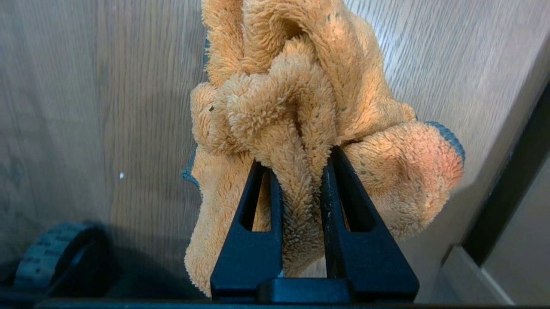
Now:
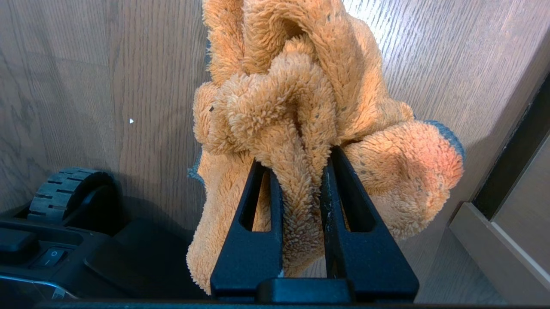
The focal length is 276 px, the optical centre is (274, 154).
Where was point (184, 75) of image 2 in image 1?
[173, 132]
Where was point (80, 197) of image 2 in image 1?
[69, 257]
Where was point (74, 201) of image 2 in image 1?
[63, 262]
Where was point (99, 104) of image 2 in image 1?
[89, 160]
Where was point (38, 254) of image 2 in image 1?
out of view
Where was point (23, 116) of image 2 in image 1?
[13, 172]
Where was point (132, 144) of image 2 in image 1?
[122, 197]
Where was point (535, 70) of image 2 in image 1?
[513, 121]
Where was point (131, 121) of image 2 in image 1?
[122, 175]
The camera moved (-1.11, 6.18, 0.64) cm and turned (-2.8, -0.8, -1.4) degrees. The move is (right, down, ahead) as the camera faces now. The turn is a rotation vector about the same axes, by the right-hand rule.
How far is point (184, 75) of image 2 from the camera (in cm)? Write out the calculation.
Same point in image 1: (173, 132)
Lens distortion: small
Corrected for the turn = (173, 132) rotated by (2.8, 0.8, 1.4) degrees = (178, 116)
Disparity in y = 116 - 75 = 41 px
Pixels from centre = 116 - 154 = -38 px
Depth = (focal length * move down - pixels from centre * move ahead) / disparity = (276 * 6.18 - (-38) * 0.64) / 41 = (1705.68 - (-24.32)) / 41 = 1730 / 41 = 42.2 cm
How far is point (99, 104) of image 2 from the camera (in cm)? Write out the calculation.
Same point in image 1: (89, 160)
Lens distortion: small
Corrected for the turn = (89, 160) rotated by (2.8, 0.8, 1.4) degrees = (95, 142)
Disparity in y = 142 - 104 = 38 px
Pixels from centre = 142 - 154 = -12 px
Depth = (focal length * move down - pixels from centre * move ahead) / disparity = (276 * 6.18 - (-12) * 0.64) / 38 = (1705.68 - (-7.68)) / 38 = 1713.36 / 38 = 45.1 cm
